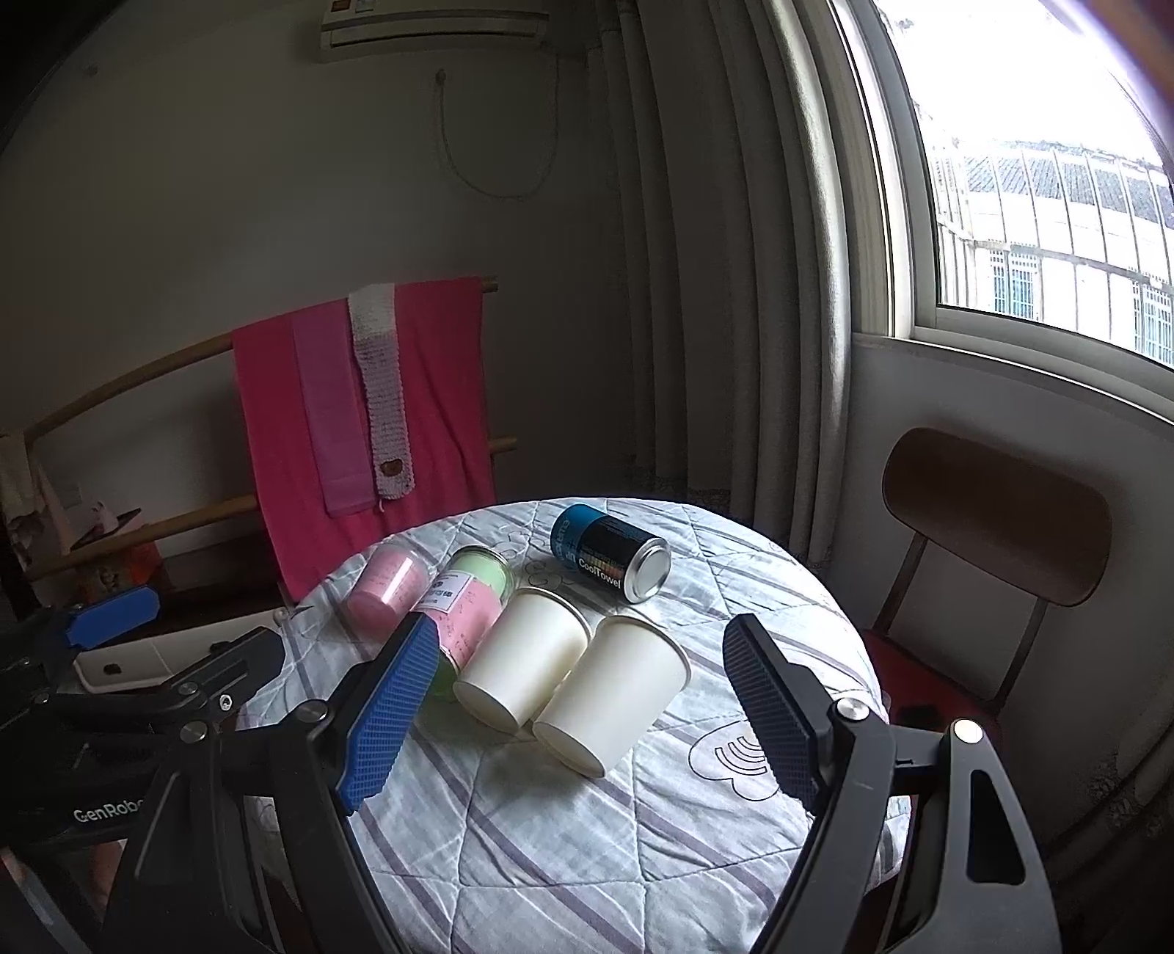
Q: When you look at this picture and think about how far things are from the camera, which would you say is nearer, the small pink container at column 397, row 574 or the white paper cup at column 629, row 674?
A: white paper cup
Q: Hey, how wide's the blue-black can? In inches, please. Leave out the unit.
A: 2.2
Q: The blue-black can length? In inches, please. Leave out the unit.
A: 4.8
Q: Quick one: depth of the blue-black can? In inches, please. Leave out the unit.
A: 16.3
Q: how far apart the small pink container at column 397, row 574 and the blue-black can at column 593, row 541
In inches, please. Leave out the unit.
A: 7.2
